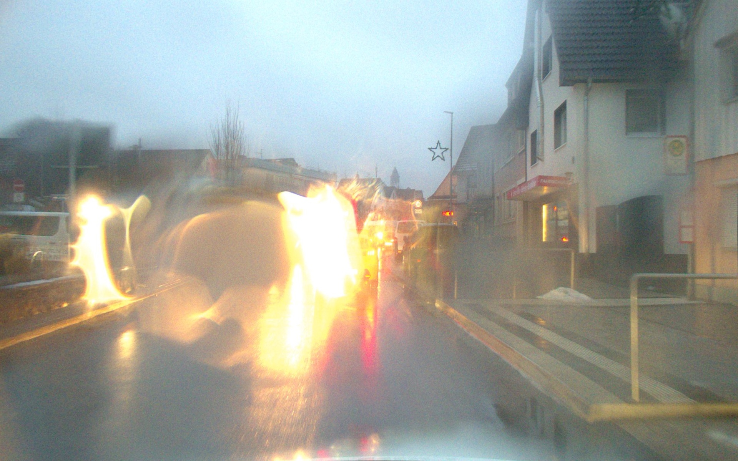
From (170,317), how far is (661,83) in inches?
590

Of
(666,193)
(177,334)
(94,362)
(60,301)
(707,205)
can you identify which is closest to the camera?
(94,362)

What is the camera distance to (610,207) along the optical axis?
17.9 m

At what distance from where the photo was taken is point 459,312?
11.1 metres

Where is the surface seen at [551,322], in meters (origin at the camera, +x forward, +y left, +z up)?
(9.50, -2.70, -1.41)

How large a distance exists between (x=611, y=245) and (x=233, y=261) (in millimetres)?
20024

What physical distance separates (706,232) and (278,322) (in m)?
9.02

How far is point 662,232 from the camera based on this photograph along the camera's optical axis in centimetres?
1763

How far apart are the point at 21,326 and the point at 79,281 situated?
2556 mm

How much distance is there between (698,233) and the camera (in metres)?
12.5

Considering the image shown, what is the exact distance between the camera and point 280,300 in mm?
13395

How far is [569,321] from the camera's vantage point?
9550 millimetres

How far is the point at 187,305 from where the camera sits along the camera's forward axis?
42.2 ft

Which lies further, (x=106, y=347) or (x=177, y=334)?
(x=177, y=334)

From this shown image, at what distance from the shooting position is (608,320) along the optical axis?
386 inches

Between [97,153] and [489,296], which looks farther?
[97,153]

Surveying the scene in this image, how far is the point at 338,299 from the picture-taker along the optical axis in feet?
53.2

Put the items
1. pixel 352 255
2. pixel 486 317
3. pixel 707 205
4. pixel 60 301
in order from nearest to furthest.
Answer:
pixel 486 317 < pixel 60 301 < pixel 707 205 < pixel 352 255

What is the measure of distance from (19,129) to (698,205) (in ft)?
96.2

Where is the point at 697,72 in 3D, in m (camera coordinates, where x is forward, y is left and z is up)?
(12.96, -6.72, 3.06)

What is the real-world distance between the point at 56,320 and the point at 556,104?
16.6 meters

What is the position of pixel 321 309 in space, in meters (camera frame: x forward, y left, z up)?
(16.23, 1.40, -2.07)

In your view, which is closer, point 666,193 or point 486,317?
point 486,317
